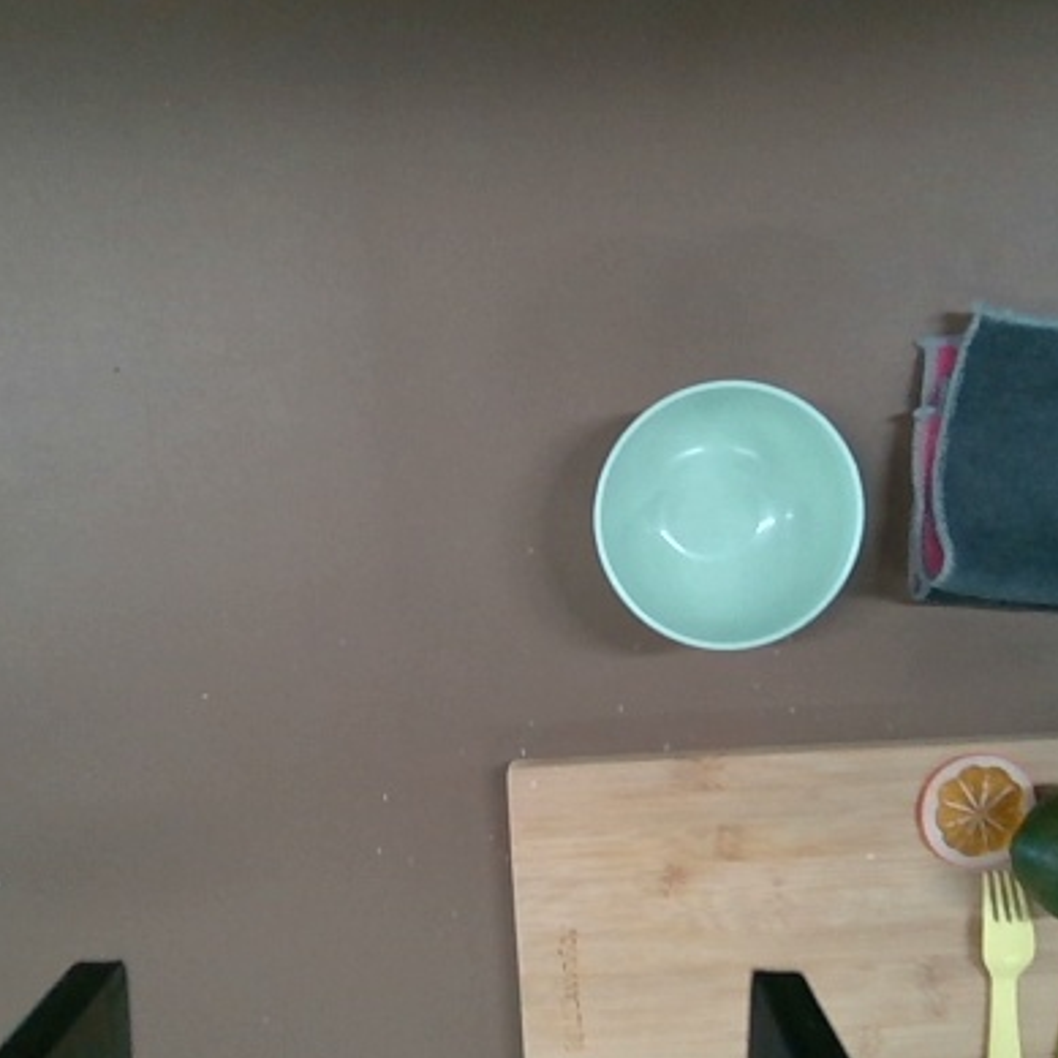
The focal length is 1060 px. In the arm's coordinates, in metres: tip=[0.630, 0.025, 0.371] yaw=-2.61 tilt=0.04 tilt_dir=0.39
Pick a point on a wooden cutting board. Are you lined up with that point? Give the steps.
Wooden cutting board: pixel (670, 877)
Going straight down, the gripper lands at: (521, 648)
Error right in the image ≈ 0.074 m
Error up in the image ≈ -0.117 m
Image right, in the arm's axes = (cos(yaw), sin(yaw)) = (cos(-2.61), sin(-2.61)) = (-0.862, -0.507)
Image up, in the arm's axes = (-sin(yaw), cos(yaw)) = (0.507, -0.862)
Move = error right × image right + error up × image up = 0.074 × (-0.862, -0.507) + (-0.117) × (0.507, -0.862) = (-0.123, 0.063) m
New position = tip + move = (0.630, 0.025) + (-0.123, 0.063) = (0.507, 0.088) m
Distance to move = √((-0.123)² + 0.063²) = 0.138 m
Lined up (within 0.02 m)? 0.138 ≥ 0.02, so no
